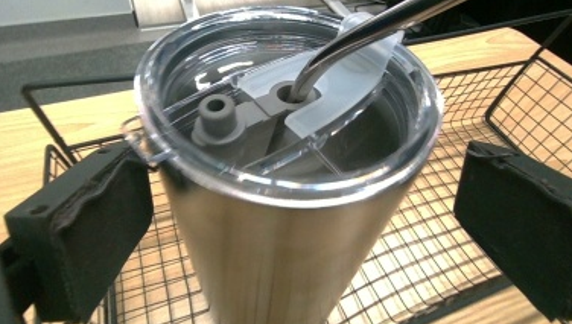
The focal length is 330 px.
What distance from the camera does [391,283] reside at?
0.23 m

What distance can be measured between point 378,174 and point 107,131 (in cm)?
28.5

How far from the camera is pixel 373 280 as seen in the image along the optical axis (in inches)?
8.95

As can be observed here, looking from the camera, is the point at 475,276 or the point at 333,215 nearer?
the point at 333,215

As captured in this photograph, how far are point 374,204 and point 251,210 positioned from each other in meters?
0.03

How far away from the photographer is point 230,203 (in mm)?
68

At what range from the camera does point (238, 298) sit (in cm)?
12.4

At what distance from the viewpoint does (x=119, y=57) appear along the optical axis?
1364 mm

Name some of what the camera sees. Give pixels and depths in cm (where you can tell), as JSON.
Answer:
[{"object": "steel tumbler", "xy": [280, 256], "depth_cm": 9.1}, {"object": "bent metal straw", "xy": [387, 15]}, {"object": "clear lid", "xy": [190, 67]}]

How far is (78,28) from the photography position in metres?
1.45

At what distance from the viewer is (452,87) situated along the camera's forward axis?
35.1cm

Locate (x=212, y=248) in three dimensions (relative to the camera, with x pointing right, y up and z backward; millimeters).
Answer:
(-22, -26, -100)

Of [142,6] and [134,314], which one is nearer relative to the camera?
[134,314]

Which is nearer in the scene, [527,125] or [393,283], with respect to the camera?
[393,283]

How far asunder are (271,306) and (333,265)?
0.04 meters

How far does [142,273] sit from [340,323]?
5.22 inches

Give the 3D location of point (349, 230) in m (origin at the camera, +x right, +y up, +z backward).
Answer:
(0.017, -0.018, -0.087)

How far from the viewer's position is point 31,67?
4.202ft
